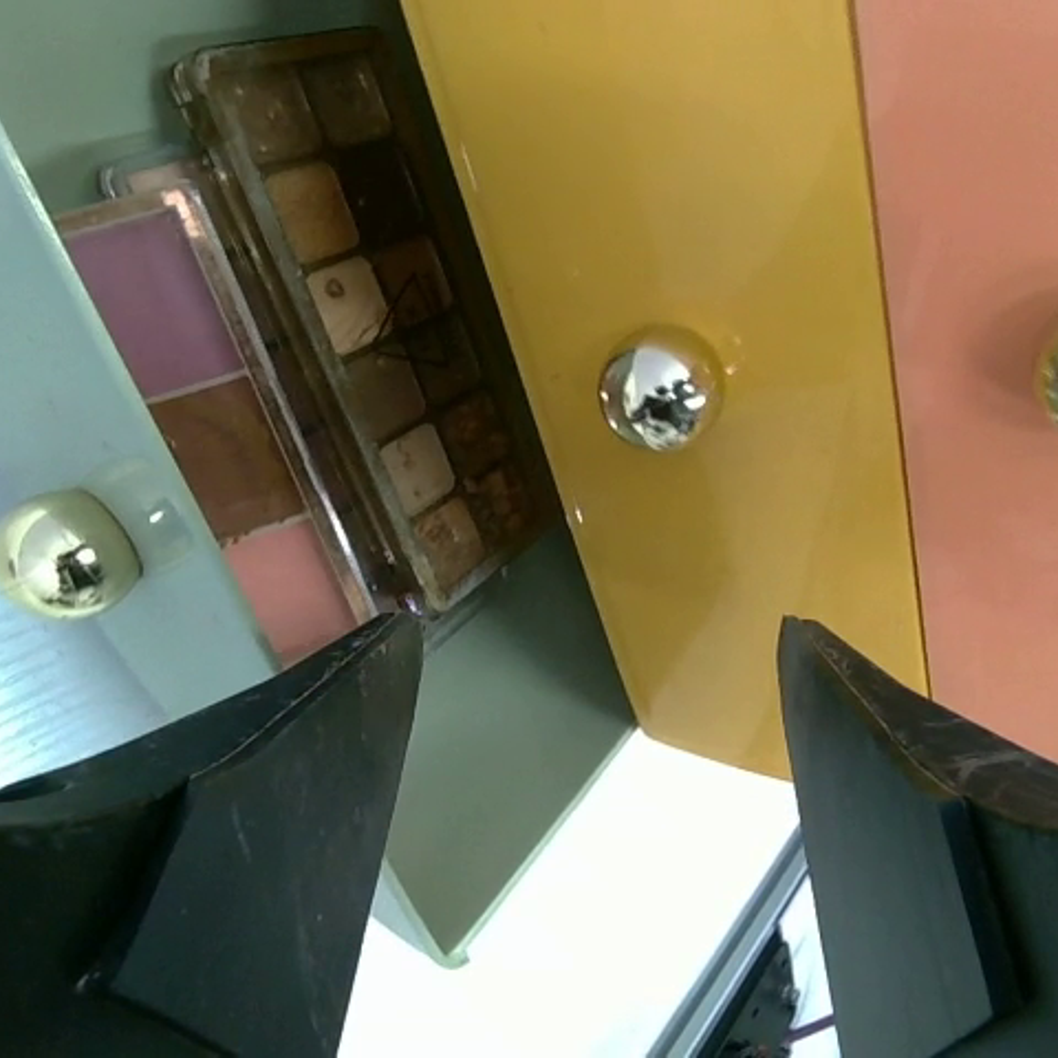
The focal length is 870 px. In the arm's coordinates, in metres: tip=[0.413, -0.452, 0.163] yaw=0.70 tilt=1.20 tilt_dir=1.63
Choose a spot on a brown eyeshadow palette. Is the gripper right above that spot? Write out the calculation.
Brown eyeshadow palette: pixel (378, 307)
Spot straight below the gripper: (315, 605)
Gap right in the image ≈ 0.016 m
Gap up in the image ≈ 0.069 m
Image right, in the arm's axes = (cos(yaw), sin(yaw)) = (cos(0.70), sin(0.70)) = (0.765, 0.644)
Image up, in the arm's axes = (-sin(yaw), cos(yaw)) = (-0.644, 0.765)
Move = gap right · image right + gap up · image up = 0.016 · (0.765, 0.644) + 0.069 · (-0.644, 0.765) = (-0.032, 0.063) m
Goal = tip + move = (0.413, -0.452) + (-0.032, 0.063) = (0.381, -0.389) m
Length of the move = √((-0.032)² + 0.063²) = 0.071 m
Lined up (within 0.02 m)? 0.071 ≥ 0.02, so no
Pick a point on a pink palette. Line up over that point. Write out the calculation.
Pink palette: pixel (212, 419)
Spot straight below the gripper: (315, 605)
Gap right in the image ≈ -0.023 m
Gap up in the image ≈ 0.039 m
Image right, in the arm's axes = (cos(yaw), sin(yaw)) = (cos(0.70), sin(0.70)) = (0.765, 0.644)
Image up, in the arm's axes = (-sin(yaw), cos(yaw)) = (-0.644, 0.765)
Move = gap right · image right + gap up · image up = -0.023 · (0.765, 0.644) + 0.039 · (-0.644, 0.765) = (-0.043, 0.015) m
Goal = tip + move = (0.413, -0.452) + (-0.043, 0.015) = (0.370, -0.437) m
Length of the move = √((-0.043)² + 0.015²) = 0.046 m
Lined up to begin with (within 0.02 m)? 0.046 ≥ 0.02, so no
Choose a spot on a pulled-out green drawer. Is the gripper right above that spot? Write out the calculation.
Pulled-out green drawer: pixel (490, 728)
Spot straight below the gripper: (315, 605)
Gap right in the image ≈ 0.043 m
Gap up in the image ≈ -0.035 m
Image right, in the arm's axes = (cos(yaw), sin(yaw)) = (cos(0.70), sin(0.70)) = (0.765, 0.644)
Image up, in the arm's axes = (-sin(yaw), cos(yaw)) = (-0.644, 0.765)
Move = gap right · image right + gap up · image up = 0.043 · (0.765, 0.644) + (-0.035) · (-0.644, 0.765) = (0.055, 0.001) m
Goal = tip + move = (0.413, -0.452) + (0.055, 0.001) = (0.468, -0.451) m
Length of the move = √(0.055² + 0.001²) = 0.055 m
Lined up (within 0.02 m)? 0.055 ≥ 0.02, so no
